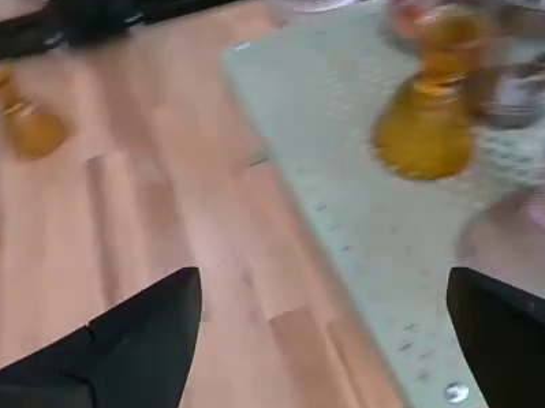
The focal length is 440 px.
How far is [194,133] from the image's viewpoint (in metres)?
0.52

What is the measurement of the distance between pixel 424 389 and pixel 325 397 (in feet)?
0.48

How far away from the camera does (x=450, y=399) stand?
0.21 metres

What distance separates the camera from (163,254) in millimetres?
434

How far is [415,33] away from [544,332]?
31.3 cm

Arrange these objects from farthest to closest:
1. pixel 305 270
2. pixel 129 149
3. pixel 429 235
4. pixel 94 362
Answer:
pixel 129 149, pixel 305 270, pixel 429 235, pixel 94 362

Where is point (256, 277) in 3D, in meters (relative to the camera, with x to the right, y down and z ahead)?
(-0.015, 0.068, 0.410)

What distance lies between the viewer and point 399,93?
0.932 feet

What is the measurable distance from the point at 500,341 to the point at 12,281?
459 mm

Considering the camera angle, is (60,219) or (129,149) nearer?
(60,219)

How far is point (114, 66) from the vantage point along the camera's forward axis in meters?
0.61

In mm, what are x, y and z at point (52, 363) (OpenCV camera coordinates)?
(-30, 22, 62)

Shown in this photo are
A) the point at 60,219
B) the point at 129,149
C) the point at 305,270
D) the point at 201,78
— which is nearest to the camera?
the point at 305,270

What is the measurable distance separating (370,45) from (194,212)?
23.3 cm

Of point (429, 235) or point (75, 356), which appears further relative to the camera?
point (429, 235)

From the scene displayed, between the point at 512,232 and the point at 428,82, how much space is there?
0.10 m

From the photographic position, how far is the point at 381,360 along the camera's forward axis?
23.2 cm

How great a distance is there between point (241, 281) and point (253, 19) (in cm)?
41.0

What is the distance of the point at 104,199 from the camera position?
18.87 inches

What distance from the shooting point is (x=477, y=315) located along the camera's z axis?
90 mm

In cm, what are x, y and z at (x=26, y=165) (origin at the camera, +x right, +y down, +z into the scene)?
(-28.1, -4.4, 51.9)

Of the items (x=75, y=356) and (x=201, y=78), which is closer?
(x=75, y=356)

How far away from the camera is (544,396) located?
7.1 cm
